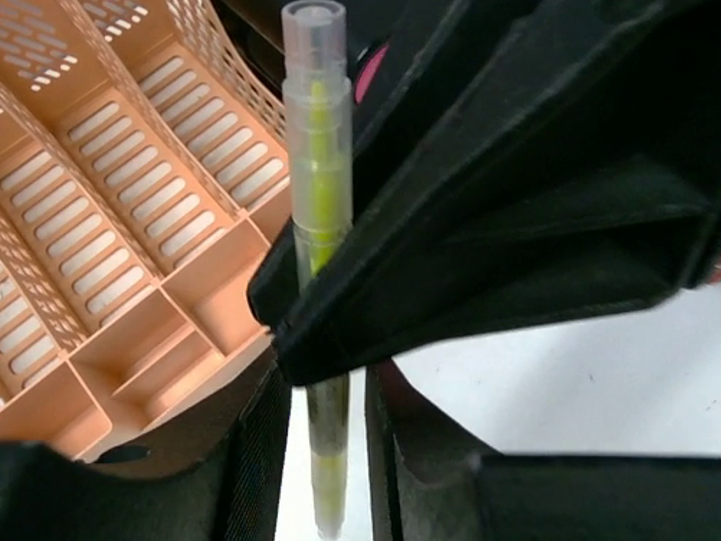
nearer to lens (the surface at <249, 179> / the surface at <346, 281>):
The surface at <346, 281>.
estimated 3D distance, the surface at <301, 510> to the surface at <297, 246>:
370 mm.
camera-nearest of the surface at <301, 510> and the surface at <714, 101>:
The surface at <714, 101>.
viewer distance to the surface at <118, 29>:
527 mm.
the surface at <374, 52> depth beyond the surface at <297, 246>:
249 mm.
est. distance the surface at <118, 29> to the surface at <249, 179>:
190 mm.
